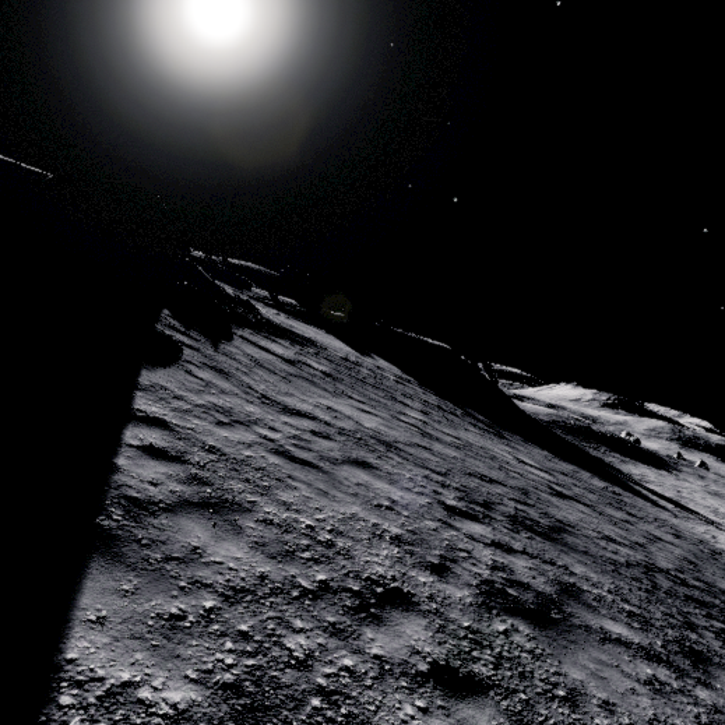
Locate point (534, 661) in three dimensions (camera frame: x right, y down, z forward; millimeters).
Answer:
(1900, 3327, 4728)

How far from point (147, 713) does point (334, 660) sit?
58.8 inches

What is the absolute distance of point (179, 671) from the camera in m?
2.87

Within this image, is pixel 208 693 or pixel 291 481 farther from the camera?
pixel 291 481

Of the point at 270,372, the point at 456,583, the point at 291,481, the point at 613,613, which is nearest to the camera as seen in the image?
the point at 456,583

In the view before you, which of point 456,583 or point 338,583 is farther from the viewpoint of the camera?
point 456,583

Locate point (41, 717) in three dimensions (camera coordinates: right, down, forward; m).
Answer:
(-1.70, 1.89, 2.28)

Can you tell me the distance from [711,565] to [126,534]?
1841 centimetres

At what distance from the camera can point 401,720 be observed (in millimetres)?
3235

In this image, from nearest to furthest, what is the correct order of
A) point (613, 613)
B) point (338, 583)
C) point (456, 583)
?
point (338, 583)
point (456, 583)
point (613, 613)

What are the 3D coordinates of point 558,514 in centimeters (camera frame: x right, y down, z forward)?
(530, 418, 1181)

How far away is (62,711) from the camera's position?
2349 millimetres

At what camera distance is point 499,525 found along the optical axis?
8740 millimetres

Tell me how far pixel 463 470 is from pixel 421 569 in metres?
6.61

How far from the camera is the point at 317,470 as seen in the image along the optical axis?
291 inches

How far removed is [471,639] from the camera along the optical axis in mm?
4629

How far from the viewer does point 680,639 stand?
23.5 ft

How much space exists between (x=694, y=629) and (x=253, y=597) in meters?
8.69

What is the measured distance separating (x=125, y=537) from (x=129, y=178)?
1519 cm

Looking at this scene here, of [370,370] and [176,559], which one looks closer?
[176,559]

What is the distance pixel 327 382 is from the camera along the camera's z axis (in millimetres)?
15524

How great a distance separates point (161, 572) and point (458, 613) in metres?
3.31

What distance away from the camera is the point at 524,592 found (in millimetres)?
6287
